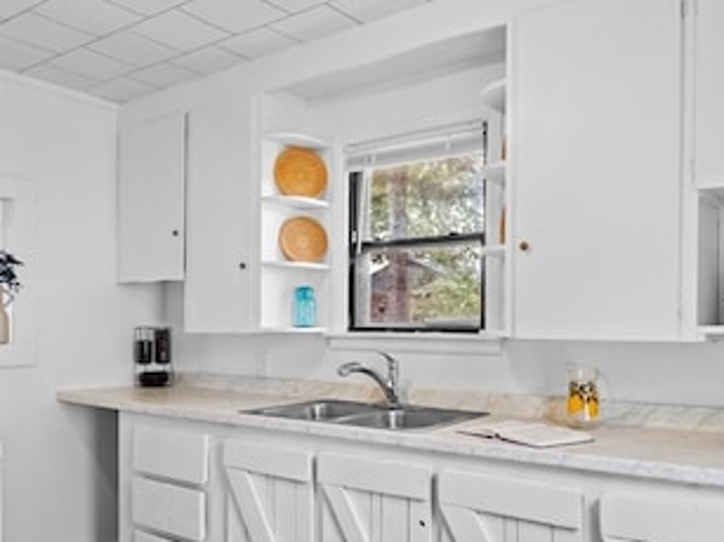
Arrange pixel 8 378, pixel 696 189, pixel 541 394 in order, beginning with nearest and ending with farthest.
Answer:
pixel 696 189
pixel 541 394
pixel 8 378

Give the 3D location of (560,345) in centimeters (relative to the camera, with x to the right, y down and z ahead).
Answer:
(75, 28, 276)

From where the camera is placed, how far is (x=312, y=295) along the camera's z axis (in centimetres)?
345

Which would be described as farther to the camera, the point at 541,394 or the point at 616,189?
the point at 541,394

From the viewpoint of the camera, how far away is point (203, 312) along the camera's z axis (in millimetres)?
3483

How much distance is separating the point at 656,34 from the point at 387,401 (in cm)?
175

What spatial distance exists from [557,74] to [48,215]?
2544 mm

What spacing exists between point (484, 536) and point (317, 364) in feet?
5.00

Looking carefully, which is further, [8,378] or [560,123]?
[8,378]

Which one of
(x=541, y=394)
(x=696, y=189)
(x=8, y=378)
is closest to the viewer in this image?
(x=696, y=189)

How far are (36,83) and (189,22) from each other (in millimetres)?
1132

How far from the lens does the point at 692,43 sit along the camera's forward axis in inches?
86.0

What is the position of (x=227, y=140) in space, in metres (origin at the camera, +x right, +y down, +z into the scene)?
(-0.63, -0.61, 3.42)

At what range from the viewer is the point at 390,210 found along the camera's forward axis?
3.42 metres

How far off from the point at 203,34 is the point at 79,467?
223 centimetres

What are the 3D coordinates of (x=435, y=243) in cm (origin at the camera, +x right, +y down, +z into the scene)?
(32, -12, 323)

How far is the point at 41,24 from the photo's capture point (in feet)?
9.74

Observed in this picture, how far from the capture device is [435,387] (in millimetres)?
3075

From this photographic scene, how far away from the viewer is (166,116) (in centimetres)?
373

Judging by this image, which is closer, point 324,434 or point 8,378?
point 324,434

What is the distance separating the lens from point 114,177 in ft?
13.0

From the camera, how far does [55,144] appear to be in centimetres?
371

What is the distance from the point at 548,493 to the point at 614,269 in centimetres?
74
